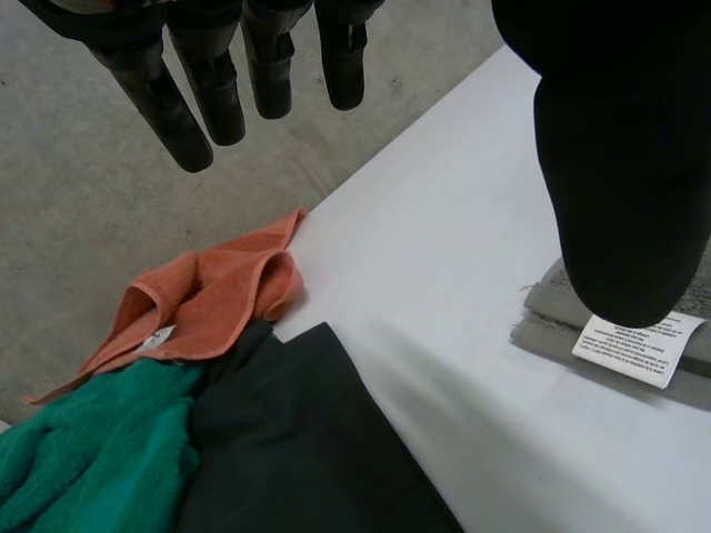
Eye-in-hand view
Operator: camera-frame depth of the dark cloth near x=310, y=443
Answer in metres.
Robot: approx. 0.294 metres
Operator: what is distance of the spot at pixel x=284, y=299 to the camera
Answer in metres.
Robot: approx. 0.446 metres
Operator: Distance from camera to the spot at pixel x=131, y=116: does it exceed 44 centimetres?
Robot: yep
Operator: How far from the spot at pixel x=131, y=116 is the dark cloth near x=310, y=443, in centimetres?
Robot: approx. 52.9 centimetres
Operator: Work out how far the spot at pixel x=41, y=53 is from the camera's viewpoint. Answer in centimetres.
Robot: approx. 54.1 centimetres
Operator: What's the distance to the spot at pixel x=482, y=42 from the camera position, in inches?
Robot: approx. 31.5 inches
